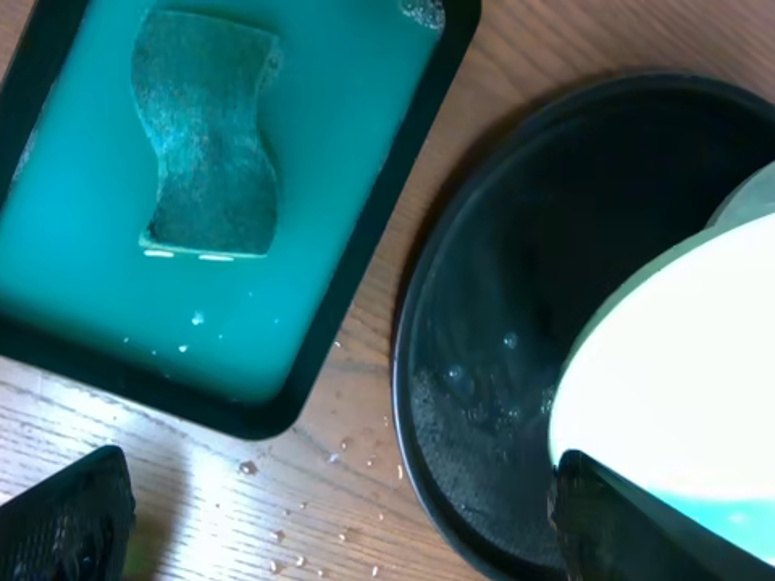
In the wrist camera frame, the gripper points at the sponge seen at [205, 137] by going up.
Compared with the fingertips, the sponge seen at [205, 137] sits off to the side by 6.6 centimetres to the left.
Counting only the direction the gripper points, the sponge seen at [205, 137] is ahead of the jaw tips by 19.4 centimetres.
